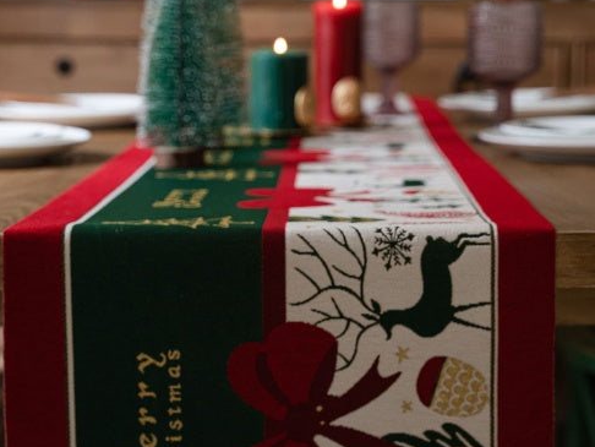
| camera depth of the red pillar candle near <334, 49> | 213.9 cm |
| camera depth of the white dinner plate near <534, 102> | 222.9 cm |
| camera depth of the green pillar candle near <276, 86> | 201.8 cm |
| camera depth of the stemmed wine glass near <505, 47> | 199.1 cm |
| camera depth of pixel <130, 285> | 142.4 cm |
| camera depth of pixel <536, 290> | 142.0 cm |
